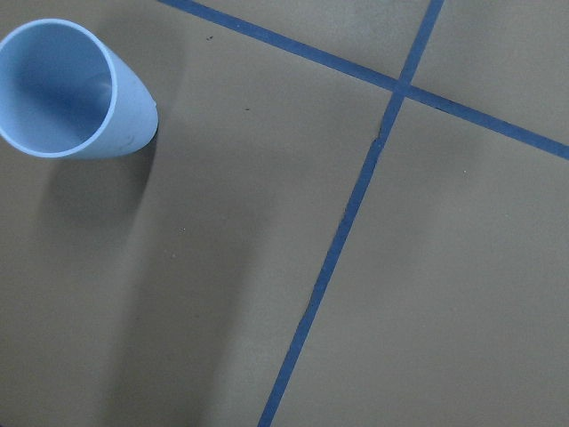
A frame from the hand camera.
Between point (101,153) and point (180,135), the nearer to the camera turns out to be point (101,153).
Between point (528,396) and point (49,154), the nearer to the camera turns out to be point (49,154).
In this image, the depth of point (6,263) is roughly 34.8 cm.
The image puts point (428,60) at a depth of 32.7 cm.
The distance separating point (376,62) and point (49,154) is roughly 24.4 cm.
Along the camera's viewing axis, point (376,62) is 32.9 cm out.
The segment joining point (428,60) and point (180,135) has a length of 20.9 cm.
